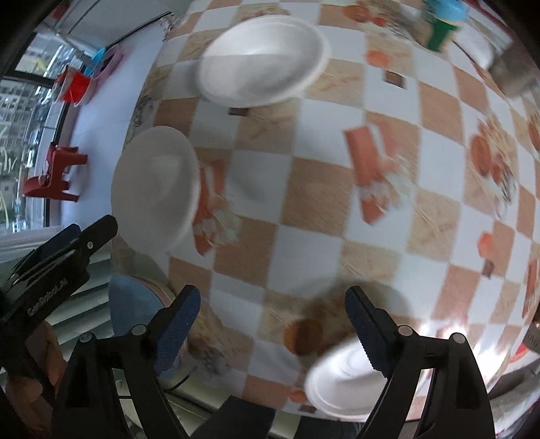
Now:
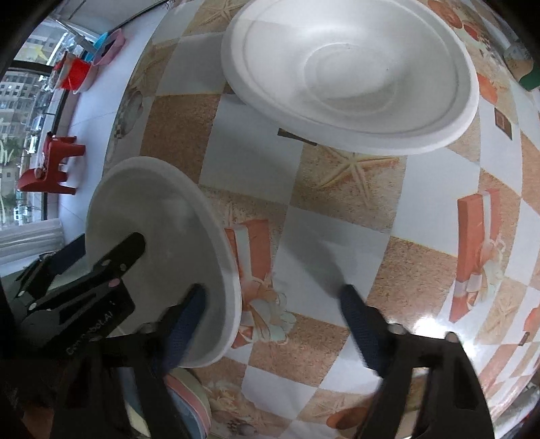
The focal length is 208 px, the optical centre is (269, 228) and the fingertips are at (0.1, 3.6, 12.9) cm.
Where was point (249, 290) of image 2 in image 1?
[212, 203]
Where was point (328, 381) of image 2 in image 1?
[272, 278]
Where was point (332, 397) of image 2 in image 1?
[280, 301]
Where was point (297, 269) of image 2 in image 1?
[238, 184]
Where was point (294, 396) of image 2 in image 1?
[250, 303]
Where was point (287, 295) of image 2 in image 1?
[234, 203]
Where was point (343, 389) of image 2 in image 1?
[287, 290]
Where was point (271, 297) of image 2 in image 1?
[225, 206]
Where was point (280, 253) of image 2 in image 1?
[230, 177]
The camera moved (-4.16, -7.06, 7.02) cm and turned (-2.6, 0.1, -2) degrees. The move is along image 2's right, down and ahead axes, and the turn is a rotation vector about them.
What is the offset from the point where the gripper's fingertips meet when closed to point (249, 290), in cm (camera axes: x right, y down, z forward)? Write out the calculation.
In image 1: (212, 203)
Lens distortion: small
Corrected for the turn = (212, 203) rotated by (2.6, -0.1, 2) degrees = (212, 191)
Parallax in y = 191 - 290 = -99 px
Pixels from centre = 191 - 228 = -37 px
Depth = (focal length * move down - pixels from centre * move ahead) / parallax = (208 * (-7.06) - (-37) * 7.02) / (-99) = (-1468.48 - (-259.74)) / (-99) = -1208.74 / (-99) = 12.2 cm
Right of the camera: about -1.2 cm
Down from the camera: about 3.8 cm
From the fingertips = (right, down, depth) - fingertips = (-1.2, 3.8, 12.2) - (0.1, 3.6, 12.9) = (-1.3, 0.2, -0.7) cm
If I closed now, would that point be between the fingertips? yes
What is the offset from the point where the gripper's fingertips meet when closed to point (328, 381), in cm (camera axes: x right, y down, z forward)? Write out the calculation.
In image 1: (272, 278)
Lens distortion: too large to triangulate
Estimated depth: about 11.5 cm
Right of the camera: about 4.2 cm
Down from the camera: about 10.9 cm
From the fingertips = (right, down, depth) - fingertips = (4.2, 10.9, 11.5) - (0.1, 3.6, 12.9) = (4.1, 7.3, -1.4) cm
If I closed now, would that point be between the fingertips? no
